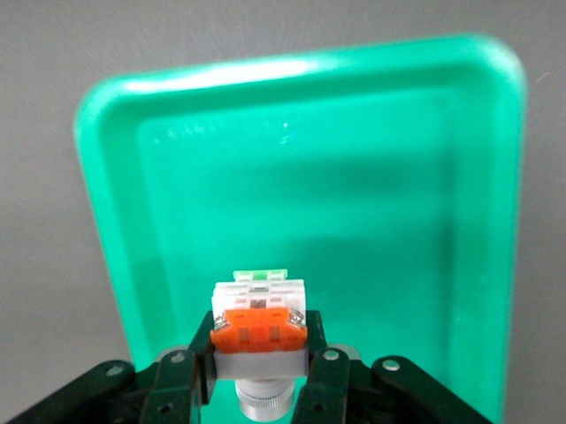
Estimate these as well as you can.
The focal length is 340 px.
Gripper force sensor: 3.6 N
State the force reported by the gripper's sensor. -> 3.6 N
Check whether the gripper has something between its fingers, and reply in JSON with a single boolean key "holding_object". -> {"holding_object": true}
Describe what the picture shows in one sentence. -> A black gripper holds a small white and orange part with a bit of green at one end, over a shiny green tray on a grey surface.
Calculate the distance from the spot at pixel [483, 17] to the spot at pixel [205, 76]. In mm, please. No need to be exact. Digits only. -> 177
